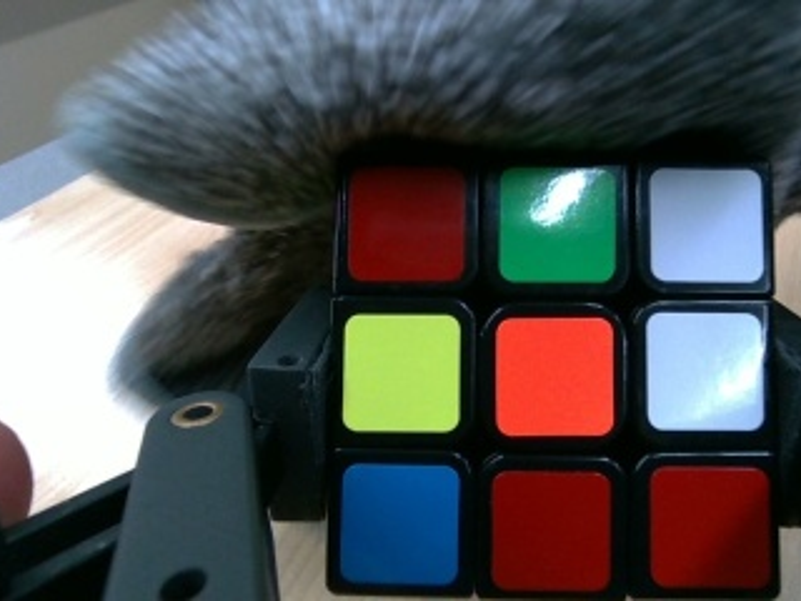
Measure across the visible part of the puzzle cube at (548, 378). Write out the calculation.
True size ≈ 6.2 cm
Endpoints: (339, 378), (769, 378)
Size in the image = 769 - 339 = 430 px
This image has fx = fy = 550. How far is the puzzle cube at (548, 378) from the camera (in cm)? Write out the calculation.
Depth = focal length * true size / size in the image = 550 * 6.2 / 430 = 7.9 cm
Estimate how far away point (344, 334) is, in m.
0.080
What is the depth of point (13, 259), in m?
0.368
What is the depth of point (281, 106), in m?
0.089
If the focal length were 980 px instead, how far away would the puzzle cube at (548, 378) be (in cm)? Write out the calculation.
Depth = focal length * true size / size in the image = 980 * 6.2 / 430 = 14.1 cm
